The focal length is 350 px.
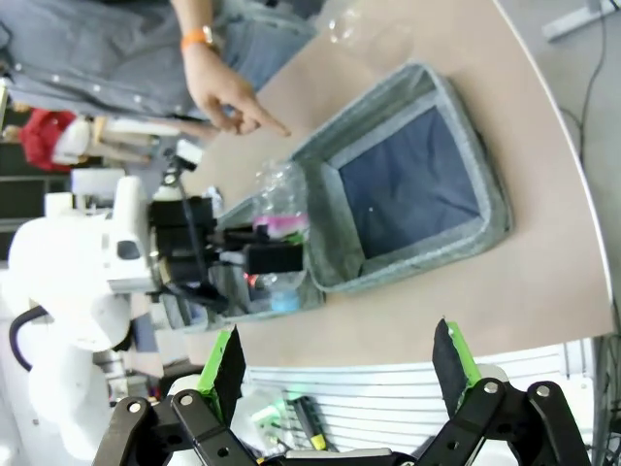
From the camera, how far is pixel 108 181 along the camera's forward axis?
4832mm

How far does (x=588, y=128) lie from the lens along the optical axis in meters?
0.866

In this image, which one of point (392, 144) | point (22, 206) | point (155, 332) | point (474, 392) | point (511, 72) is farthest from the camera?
point (22, 206)

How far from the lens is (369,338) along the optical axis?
0.563 m

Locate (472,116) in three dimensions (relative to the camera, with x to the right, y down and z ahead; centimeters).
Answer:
(21.1, -16.3, 40.9)

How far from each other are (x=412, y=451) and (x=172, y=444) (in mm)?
735

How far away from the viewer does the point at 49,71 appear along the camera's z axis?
1.726ft

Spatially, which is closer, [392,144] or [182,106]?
[392,144]

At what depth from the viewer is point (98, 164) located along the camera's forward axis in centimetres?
491.0

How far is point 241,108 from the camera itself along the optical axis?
50.9 cm

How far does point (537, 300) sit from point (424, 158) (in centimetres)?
23.9

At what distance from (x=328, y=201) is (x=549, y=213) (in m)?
0.346

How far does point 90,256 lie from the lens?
0.941 ft

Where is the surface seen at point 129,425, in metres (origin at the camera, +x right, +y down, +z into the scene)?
(-0.055, 0.056, 0.089)

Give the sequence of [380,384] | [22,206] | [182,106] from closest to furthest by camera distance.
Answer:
[380,384] → [182,106] → [22,206]

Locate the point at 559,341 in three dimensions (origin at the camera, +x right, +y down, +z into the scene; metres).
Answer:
(0.299, 0.118, 0.339)

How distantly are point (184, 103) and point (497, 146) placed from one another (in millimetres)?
704

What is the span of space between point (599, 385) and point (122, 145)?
4.532 m

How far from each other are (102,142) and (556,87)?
13.589 ft

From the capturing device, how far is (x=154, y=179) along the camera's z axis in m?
4.007

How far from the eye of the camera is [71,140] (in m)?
3.049

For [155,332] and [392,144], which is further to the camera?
[155,332]

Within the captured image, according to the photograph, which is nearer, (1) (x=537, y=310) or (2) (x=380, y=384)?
(1) (x=537, y=310)
